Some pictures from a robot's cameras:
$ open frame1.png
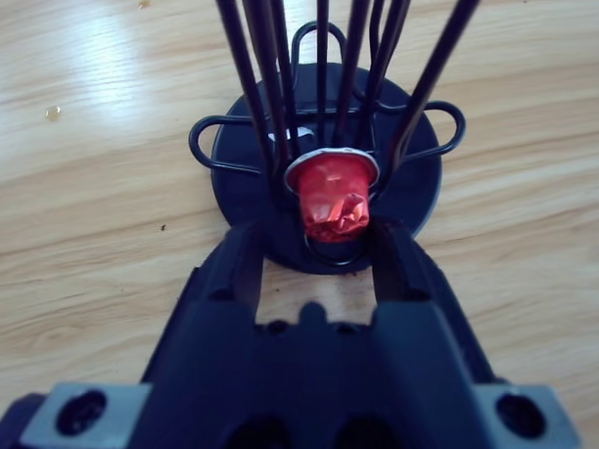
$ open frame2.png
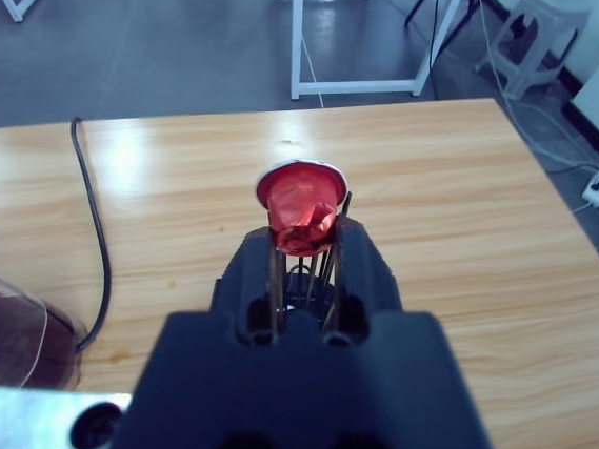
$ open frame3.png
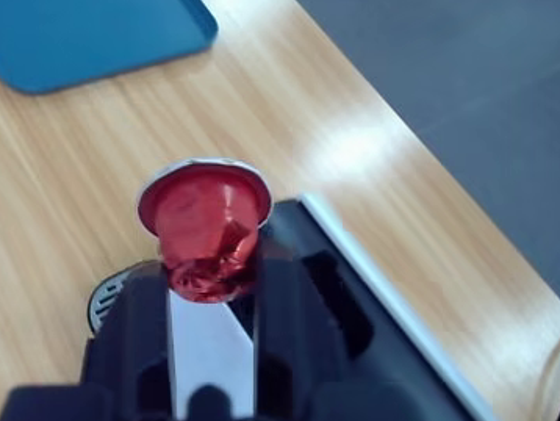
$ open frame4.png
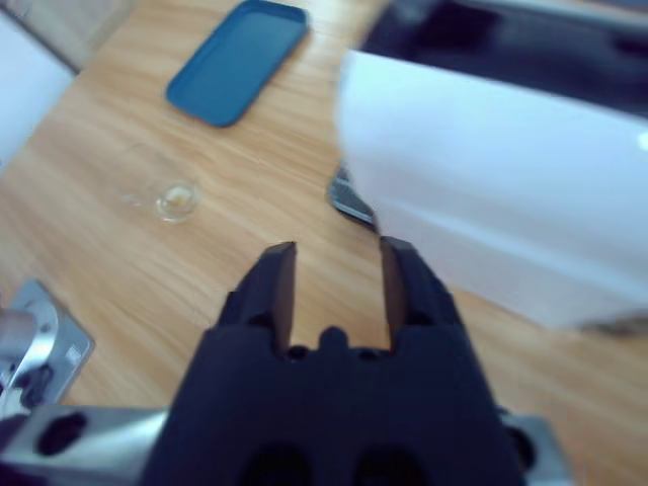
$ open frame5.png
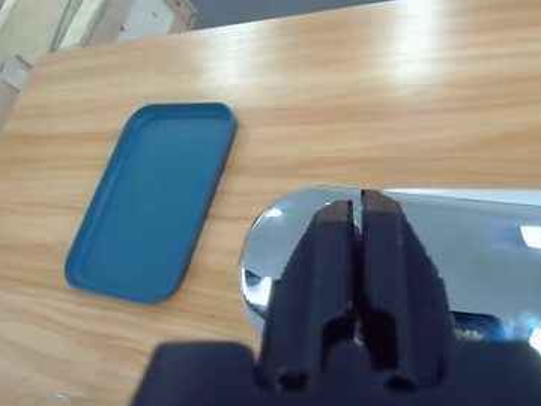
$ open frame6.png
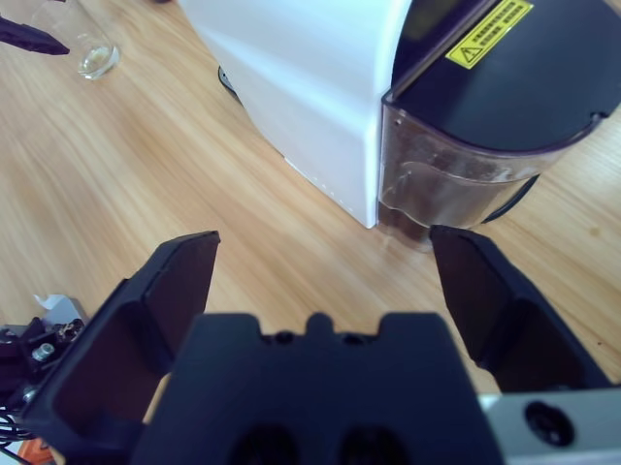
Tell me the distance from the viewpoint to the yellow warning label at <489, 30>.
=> 0.121m
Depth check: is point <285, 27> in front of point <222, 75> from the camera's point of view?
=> yep
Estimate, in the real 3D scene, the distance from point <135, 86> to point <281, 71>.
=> 0.348m
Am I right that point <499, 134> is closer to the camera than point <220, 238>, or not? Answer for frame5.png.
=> yep
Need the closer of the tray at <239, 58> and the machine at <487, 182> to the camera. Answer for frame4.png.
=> the machine
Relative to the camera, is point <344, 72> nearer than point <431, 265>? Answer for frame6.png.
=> yep
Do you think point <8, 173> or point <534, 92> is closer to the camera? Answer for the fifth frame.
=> point <534, 92>
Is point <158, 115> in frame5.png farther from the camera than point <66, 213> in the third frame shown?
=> yep
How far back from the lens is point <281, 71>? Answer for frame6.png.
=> 0.167m
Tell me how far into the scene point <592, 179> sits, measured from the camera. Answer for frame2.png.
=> 1.426m
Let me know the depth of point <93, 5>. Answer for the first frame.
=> 0.186m
